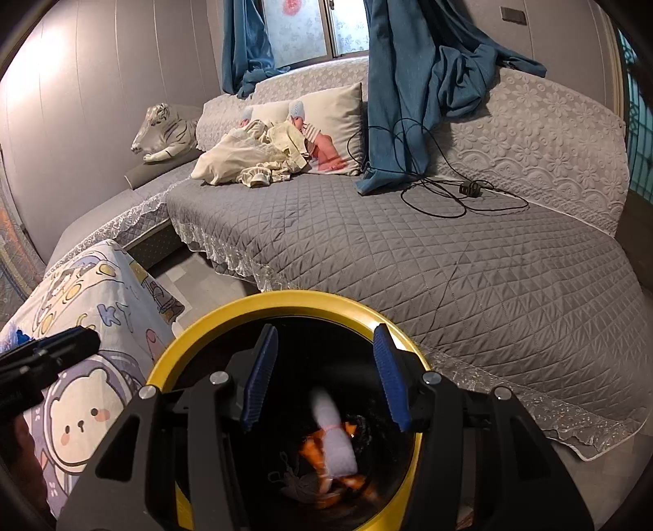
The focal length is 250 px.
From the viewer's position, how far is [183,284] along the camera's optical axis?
116.4 cm

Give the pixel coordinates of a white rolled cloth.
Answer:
(334,433)

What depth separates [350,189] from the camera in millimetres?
756

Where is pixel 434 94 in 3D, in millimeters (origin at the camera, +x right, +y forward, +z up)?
(361, 640, 575)

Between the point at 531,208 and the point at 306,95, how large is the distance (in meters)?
0.98

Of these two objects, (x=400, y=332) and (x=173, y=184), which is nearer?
(x=400, y=332)

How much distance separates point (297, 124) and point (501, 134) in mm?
785

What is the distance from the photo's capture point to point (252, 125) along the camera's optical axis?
3.082 feet

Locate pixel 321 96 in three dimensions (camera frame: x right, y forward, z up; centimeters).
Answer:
(-2.0, 84.2, 67.7)

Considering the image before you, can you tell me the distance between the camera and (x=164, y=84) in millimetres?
1454

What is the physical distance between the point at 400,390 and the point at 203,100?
270.1cm

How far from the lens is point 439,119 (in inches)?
26.35

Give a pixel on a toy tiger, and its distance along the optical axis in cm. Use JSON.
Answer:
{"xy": [163, 131], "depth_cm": 152.6}

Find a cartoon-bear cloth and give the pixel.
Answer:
(93, 368)

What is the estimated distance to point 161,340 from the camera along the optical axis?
18.08 inches

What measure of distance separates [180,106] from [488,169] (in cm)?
226.9

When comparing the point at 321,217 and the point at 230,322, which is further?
the point at 321,217

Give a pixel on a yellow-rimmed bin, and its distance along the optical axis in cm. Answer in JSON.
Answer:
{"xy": [286, 299], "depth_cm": 26.1}

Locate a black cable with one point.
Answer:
(449, 196)

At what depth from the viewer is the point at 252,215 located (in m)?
0.68

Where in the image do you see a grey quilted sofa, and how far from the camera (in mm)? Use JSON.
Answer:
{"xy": [449, 253], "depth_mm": 443}

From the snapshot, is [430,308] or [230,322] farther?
[430,308]

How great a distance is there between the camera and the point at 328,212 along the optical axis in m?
0.62
